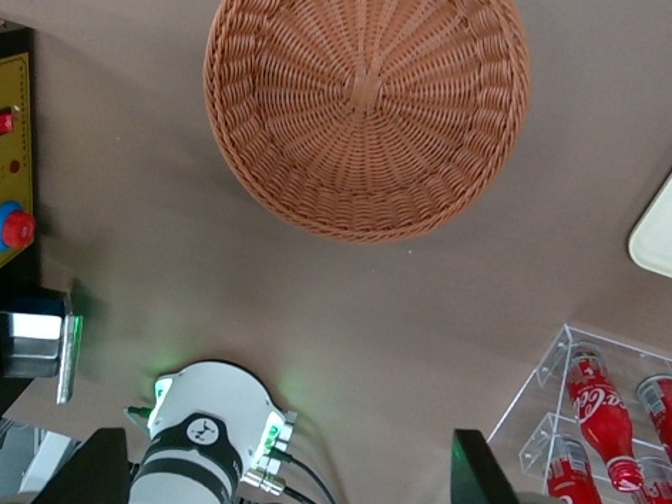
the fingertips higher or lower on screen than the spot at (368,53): lower
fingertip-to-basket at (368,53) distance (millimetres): 438
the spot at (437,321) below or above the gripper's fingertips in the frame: above
